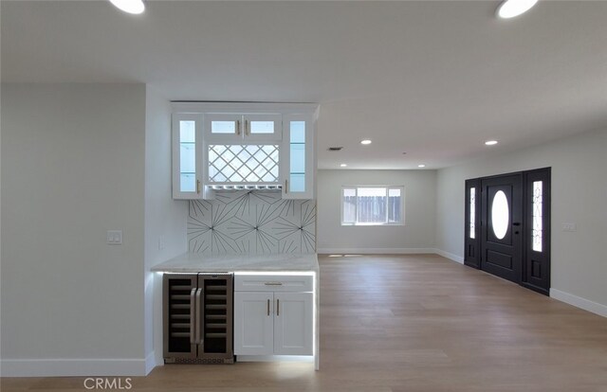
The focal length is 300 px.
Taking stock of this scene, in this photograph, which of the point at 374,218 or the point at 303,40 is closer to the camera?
the point at 303,40

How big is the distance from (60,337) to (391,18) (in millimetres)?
3341

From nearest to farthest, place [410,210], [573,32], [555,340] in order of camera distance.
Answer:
[573,32] → [555,340] → [410,210]

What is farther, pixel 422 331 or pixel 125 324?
pixel 422 331

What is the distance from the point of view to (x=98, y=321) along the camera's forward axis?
2496mm

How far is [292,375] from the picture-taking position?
8.39 feet

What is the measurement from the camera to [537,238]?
5.12 metres

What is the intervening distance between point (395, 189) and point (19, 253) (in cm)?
802

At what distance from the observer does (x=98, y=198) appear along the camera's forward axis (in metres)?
2.53

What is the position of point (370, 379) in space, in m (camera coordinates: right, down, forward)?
(0.55, 1.52, 2.53)

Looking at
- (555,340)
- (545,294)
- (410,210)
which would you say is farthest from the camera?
(410,210)

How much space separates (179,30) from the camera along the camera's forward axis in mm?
1729

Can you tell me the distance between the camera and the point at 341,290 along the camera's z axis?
16.7ft

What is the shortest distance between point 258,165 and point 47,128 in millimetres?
1755

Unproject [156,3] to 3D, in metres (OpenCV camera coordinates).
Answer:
(-0.73, -0.96, 1.51)

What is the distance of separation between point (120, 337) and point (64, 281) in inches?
25.7

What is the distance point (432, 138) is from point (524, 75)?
222cm

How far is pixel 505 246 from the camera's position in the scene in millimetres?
5887

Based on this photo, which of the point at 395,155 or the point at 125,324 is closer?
the point at 125,324

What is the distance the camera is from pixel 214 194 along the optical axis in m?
3.25

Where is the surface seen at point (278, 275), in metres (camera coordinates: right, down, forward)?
(-0.22, 0.69, 2.66)

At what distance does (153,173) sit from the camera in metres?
2.64

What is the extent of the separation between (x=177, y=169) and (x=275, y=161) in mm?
945
